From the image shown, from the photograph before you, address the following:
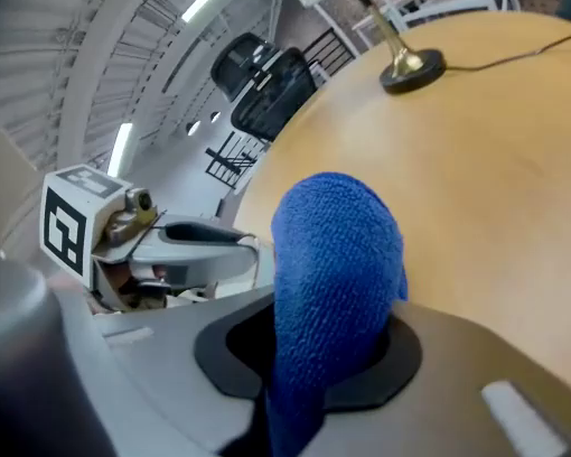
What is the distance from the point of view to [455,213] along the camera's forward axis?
0.314 ft

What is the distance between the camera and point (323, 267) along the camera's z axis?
6.3 centimetres

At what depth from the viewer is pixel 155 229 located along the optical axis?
5.94 inches

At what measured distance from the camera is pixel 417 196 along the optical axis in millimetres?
128

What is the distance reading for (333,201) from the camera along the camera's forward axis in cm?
7.2

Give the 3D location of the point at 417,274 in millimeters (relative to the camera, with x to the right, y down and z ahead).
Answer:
(100, 40, 108)

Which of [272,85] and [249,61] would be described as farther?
[272,85]

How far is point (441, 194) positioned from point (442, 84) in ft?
0.635

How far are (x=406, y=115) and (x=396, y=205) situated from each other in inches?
5.78

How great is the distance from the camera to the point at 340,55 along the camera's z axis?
1972 mm

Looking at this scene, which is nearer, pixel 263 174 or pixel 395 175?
pixel 395 175

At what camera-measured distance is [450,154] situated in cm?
10.8

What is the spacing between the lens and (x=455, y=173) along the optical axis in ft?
0.333

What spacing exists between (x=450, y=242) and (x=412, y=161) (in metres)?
0.098

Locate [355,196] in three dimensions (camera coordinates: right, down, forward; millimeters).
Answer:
(31, -14, 70)

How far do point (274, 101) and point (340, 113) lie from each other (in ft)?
1.806

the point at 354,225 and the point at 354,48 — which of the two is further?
the point at 354,48
